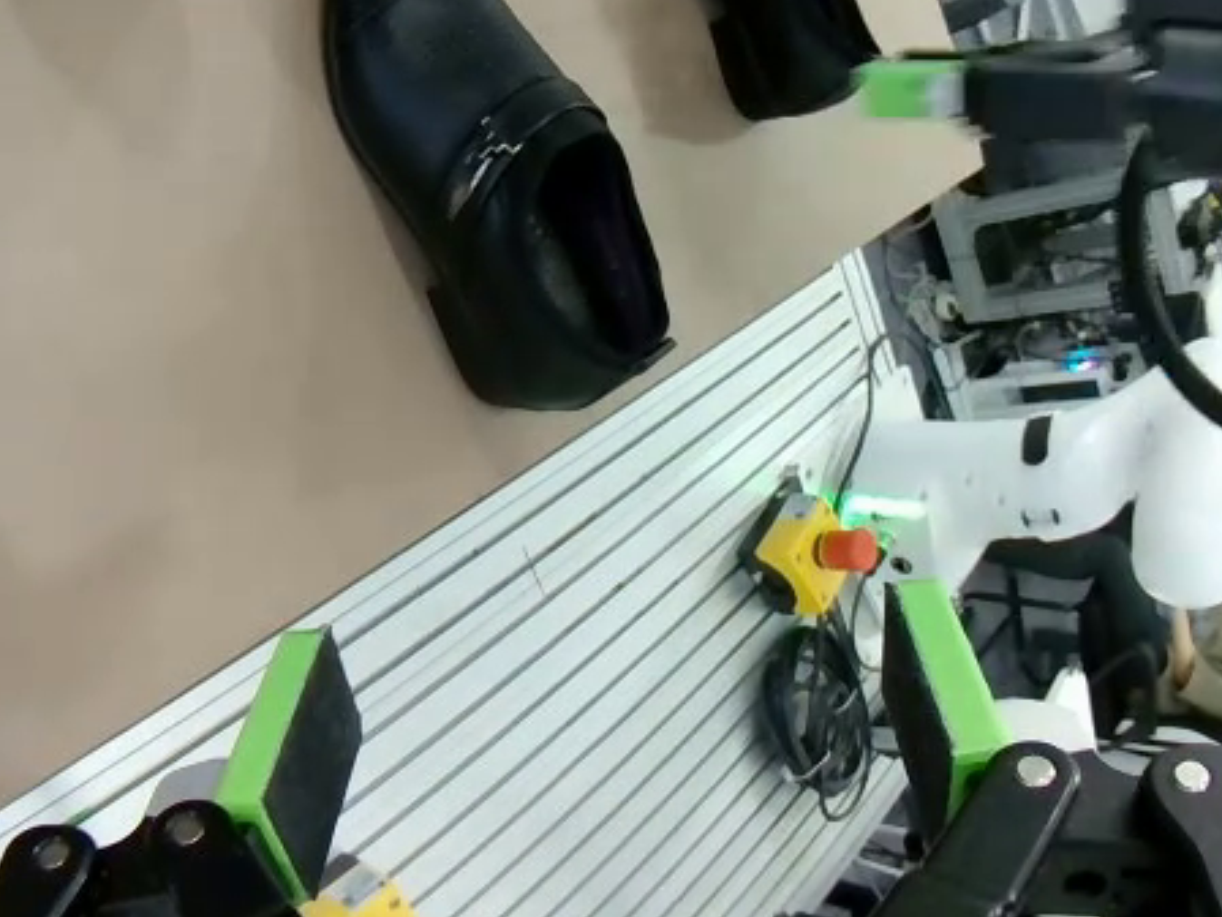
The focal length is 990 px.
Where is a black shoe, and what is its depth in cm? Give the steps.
Location: (480, 142)
Endpoints: (383, 188), (580, 91)
Span in pixels = √((580 - 383)² + (188 - 91)²) = 220 px
True span ≈ 10.0 cm
Distance = focal length × true span / span in pixels = 990 × 10.0 / 220 = 45.0 cm
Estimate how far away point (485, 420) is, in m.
0.491
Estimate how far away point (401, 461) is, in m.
0.453
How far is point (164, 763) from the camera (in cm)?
48.2
